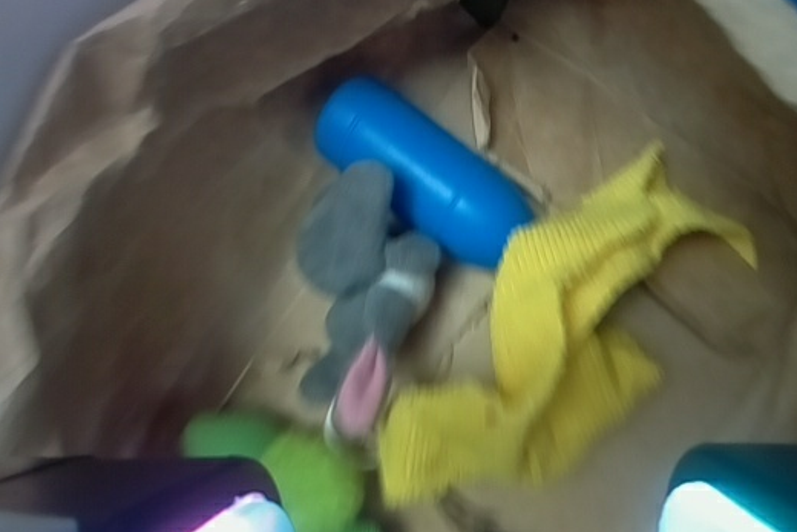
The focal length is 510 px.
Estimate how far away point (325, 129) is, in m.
0.17
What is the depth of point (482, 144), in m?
0.17
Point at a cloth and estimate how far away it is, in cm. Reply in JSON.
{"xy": [462, 422], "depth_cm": 12.7}
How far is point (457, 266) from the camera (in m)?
0.18
